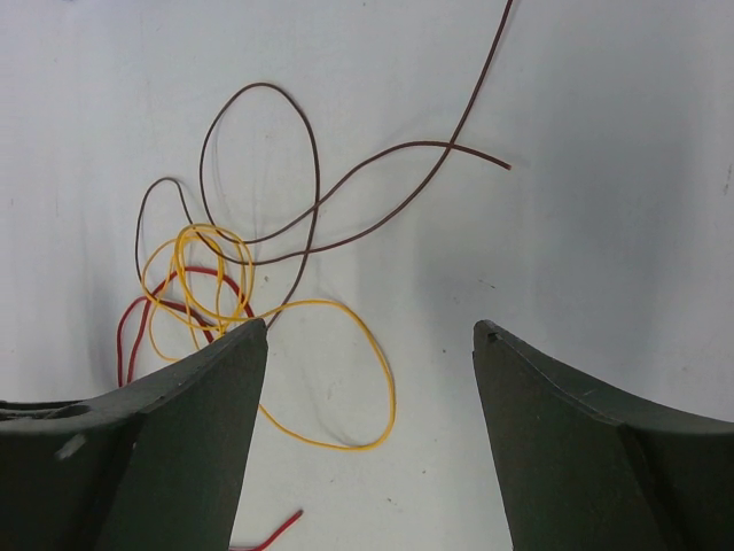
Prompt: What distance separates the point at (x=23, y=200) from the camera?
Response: ~52.5 centimeters.

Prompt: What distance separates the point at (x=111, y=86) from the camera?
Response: ~38.8 centimeters.

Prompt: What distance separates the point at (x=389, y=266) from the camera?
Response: ~22.7 centimeters.

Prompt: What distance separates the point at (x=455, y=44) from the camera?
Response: ~20.0 centimeters.

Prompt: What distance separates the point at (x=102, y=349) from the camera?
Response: ~42.1 centimeters.

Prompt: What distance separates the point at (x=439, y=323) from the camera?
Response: ~21.1 centimeters.

